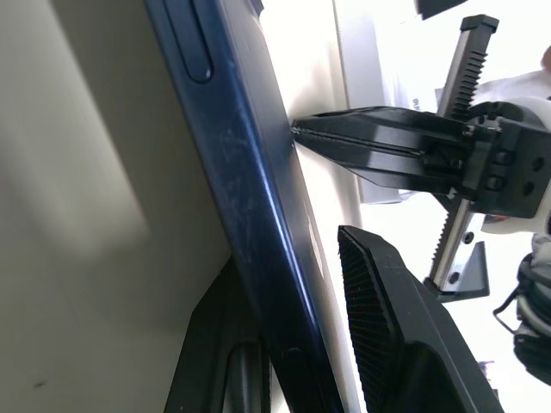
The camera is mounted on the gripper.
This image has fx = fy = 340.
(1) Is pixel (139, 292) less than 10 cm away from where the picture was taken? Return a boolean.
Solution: true
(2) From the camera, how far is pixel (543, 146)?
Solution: approximately 12.4 cm
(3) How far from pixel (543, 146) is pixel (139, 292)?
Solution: approximately 14.6 cm
